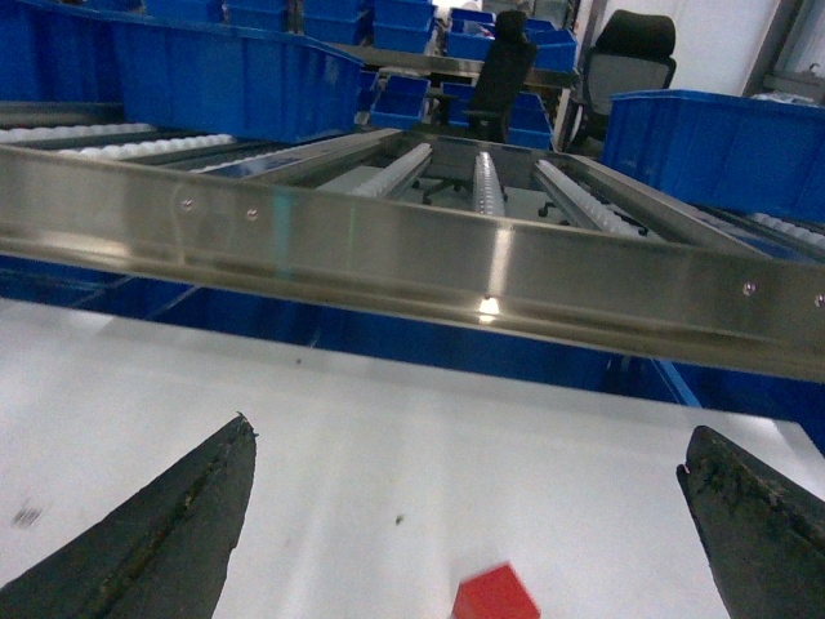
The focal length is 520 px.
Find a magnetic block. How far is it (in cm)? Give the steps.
Position in the image: (494, 593)
Edges: (458, 591), (526, 591)
Apparent span = 526 − 458 = 68 px
Real span ≈ 4.0 cm
Depth = focal length × real span ÷ apparent span = 520 × 4.0 ÷ 68 = 30.6 cm
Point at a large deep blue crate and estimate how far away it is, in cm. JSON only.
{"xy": [58, 58], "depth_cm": 85.5}
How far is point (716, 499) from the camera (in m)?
0.090
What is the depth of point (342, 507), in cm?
37.8
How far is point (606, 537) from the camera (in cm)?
38.3
